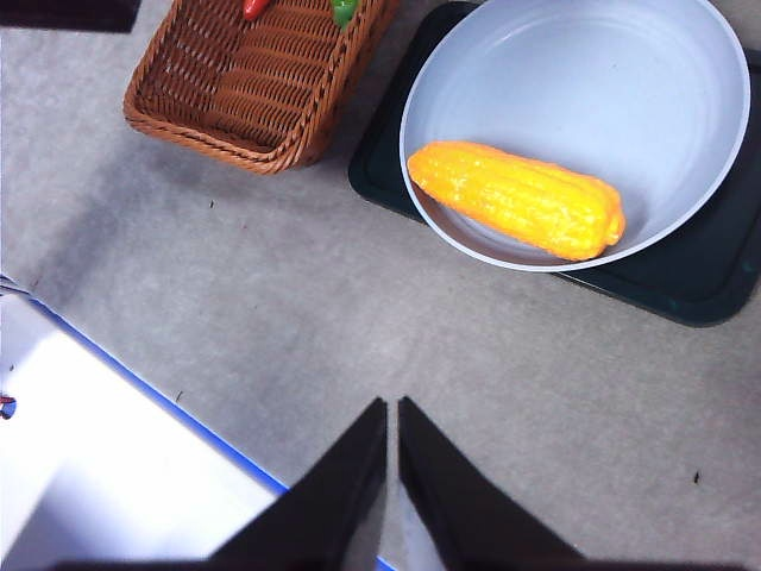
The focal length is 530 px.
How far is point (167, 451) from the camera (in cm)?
39.8
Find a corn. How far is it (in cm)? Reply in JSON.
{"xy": [561, 211], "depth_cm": 27.9}
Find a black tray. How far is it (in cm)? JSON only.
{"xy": [696, 276], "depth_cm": 29.1}
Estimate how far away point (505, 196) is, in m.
0.30
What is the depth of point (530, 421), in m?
0.31
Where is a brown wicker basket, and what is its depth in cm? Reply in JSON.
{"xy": [250, 94], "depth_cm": 45.1}
